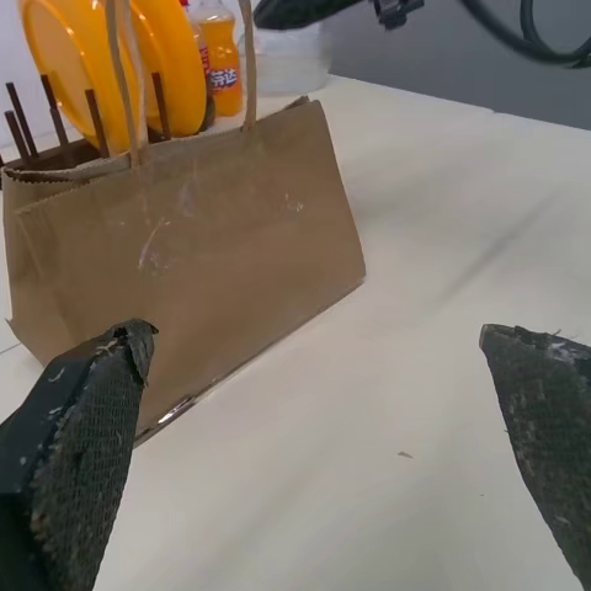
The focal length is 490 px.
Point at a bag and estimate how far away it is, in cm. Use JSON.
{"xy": [218, 239], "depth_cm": 26.4}
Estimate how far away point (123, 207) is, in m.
0.230
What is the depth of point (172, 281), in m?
0.250
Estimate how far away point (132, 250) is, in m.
0.235
